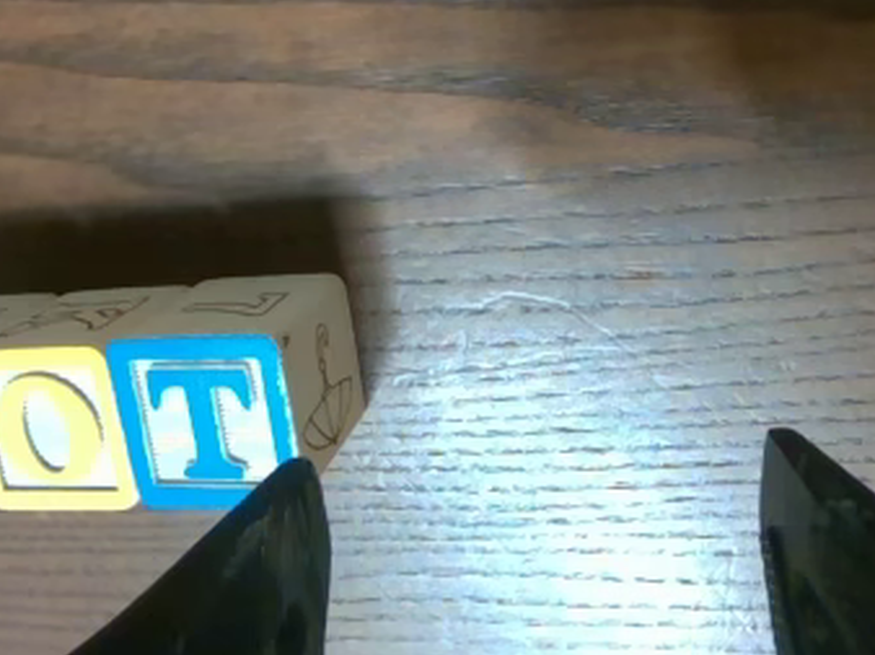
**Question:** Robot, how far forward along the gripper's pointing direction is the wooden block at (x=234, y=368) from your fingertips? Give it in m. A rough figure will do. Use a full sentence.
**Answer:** The fingertips would draw even with the wooden block at (x=234, y=368) after a forward move of 0.04 m.

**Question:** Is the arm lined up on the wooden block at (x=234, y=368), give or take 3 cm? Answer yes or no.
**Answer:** no

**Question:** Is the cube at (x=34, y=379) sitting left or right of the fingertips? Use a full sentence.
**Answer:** Horizontally, the cube at (x=34, y=379) is offset from the gripper to the left.

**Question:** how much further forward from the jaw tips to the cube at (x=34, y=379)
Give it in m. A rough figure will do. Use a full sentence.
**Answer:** In the gripper's forward direction, the gap from the tips to the cube at (x=34, y=379) measures 0.04 m.

